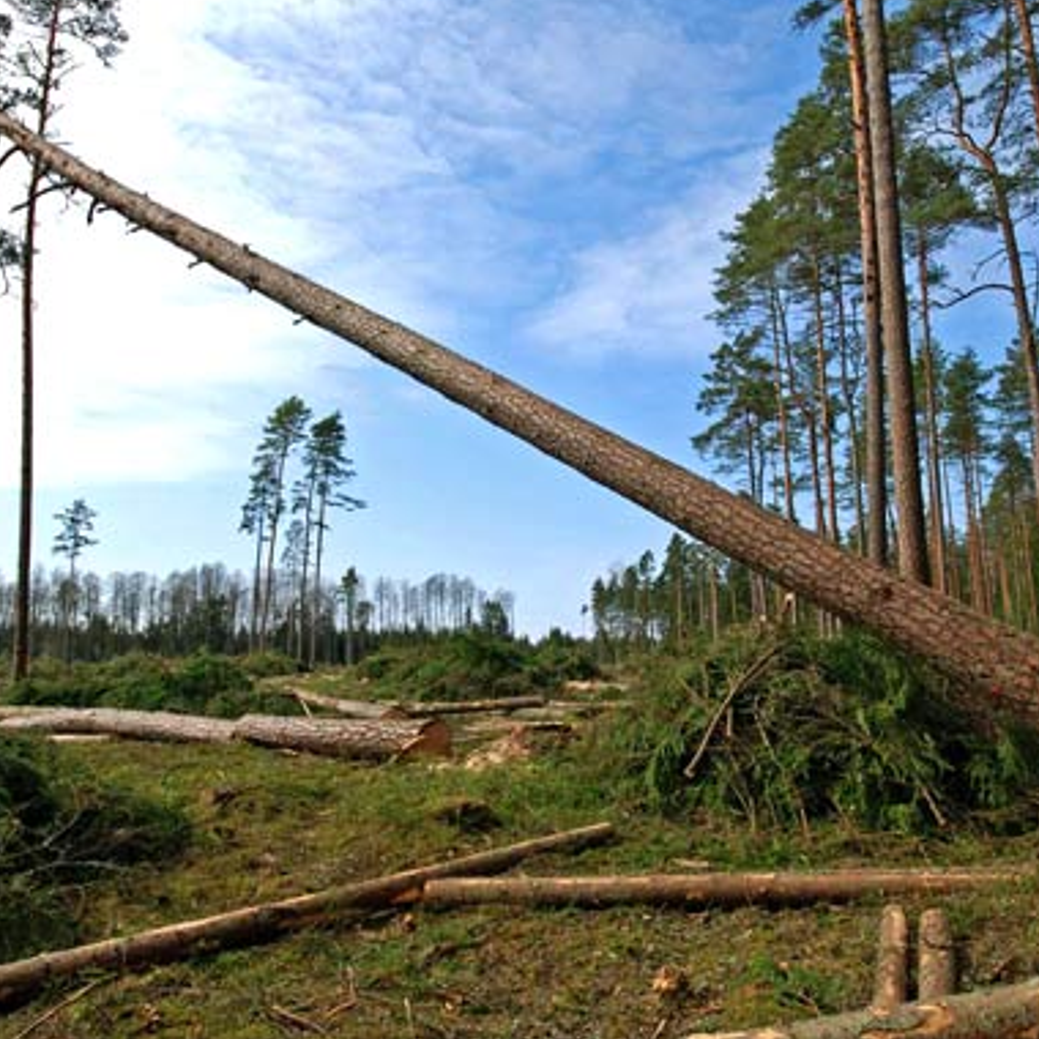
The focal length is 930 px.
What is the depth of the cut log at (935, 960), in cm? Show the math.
Edge pixels: (936, 906), (936, 999)
True size ≈ 34.2 cm
Size in the image = 999 − 906 = 93 px
Depth = focal length × true size ÷ size in the image = 930 × 34.2 ÷ 93 = 342.0 cm
